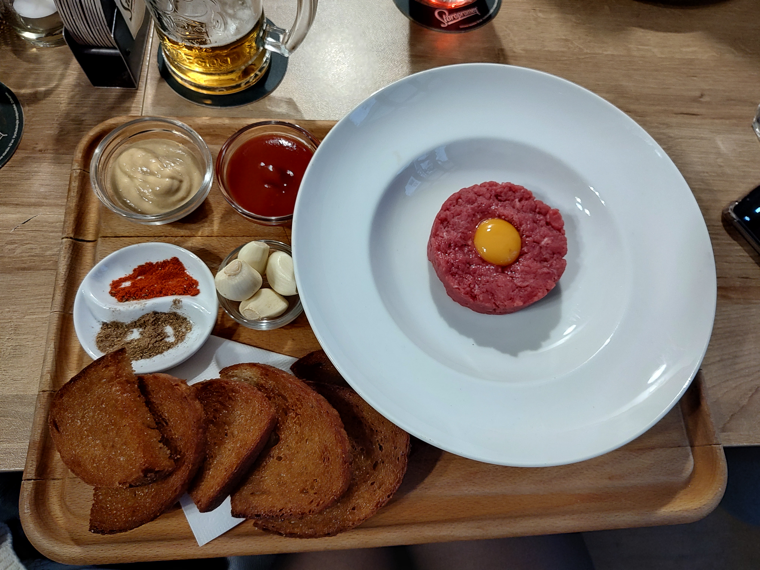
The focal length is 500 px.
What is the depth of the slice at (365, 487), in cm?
30.9
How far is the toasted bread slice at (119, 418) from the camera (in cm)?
29.4
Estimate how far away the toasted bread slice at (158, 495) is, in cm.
29.9
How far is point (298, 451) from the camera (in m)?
0.30
